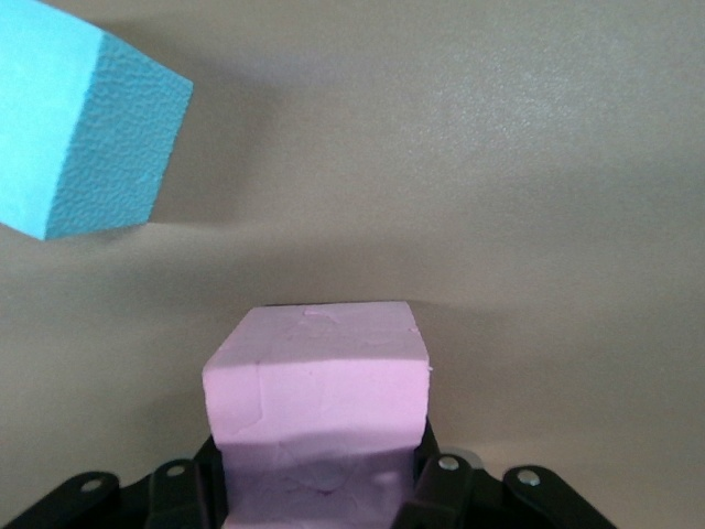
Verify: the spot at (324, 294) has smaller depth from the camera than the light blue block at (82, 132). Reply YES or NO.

NO.

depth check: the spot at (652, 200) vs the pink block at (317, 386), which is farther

The spot at (652, 200).

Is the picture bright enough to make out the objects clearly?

Yes, it's well lit.

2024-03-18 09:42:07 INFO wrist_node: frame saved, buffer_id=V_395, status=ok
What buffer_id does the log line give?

V_395

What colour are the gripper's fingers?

The gripper's fingers are black.

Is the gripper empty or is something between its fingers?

Something is between its fingers: a block.

